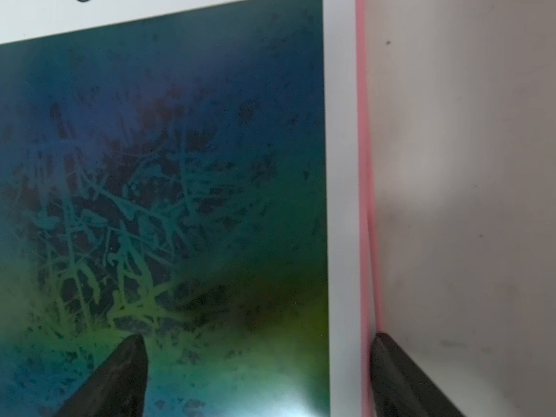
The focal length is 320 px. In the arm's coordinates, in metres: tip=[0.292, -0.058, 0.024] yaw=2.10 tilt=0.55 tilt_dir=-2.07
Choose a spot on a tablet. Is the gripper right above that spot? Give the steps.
Tablet: pixel (144, 70)
Where the gripper would land: (271, 344)
Gap right in the image ≈ -0.042 m
Gap up in the image ≈ 0.084 m
Image right, in the arm's axes = (cos(yaw), sin(yaw)) = (cos(2.10), sin(2.10)) = (-0.505, 0.863)
Image up, in the arm's axes = (-sin(yaw), cos(yaw)) = (-0.863, -0.505)
Move = gap right × image right + gap up × image up = -0.042 × (-0.505, 0.863) + 0.084 × (-0.863, -0.505) = (-0.051, -0.079) m
Goal = tip + move = (0.292, -0.058) + (-0.051, -0.079) = (0.241, -0.137) m
Length of the move = √((-0.051)² + (-0.079)²) = 0.094 m
Lined up (within 0.02 m)? 0.094 ≥ 0.02, so no
